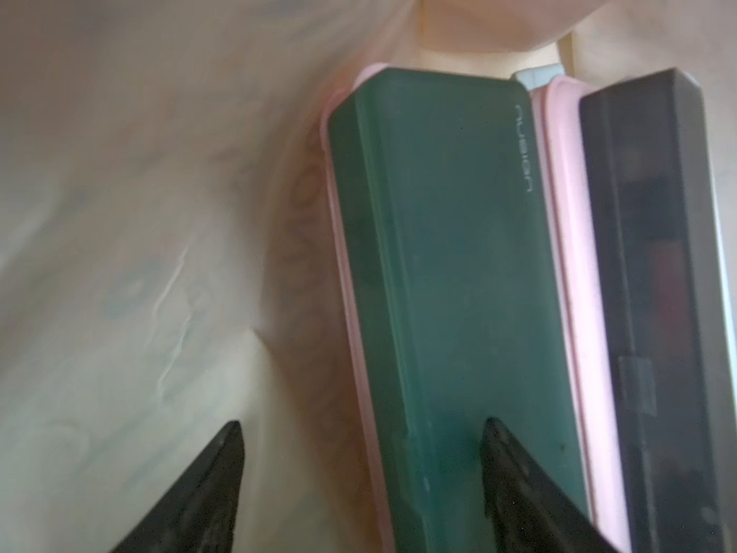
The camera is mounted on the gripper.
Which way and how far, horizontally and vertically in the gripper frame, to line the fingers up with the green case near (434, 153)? Right by 2.2 centimeters, then up by 6.3 centimeters.
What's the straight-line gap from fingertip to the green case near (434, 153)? 7.9 centimeters.
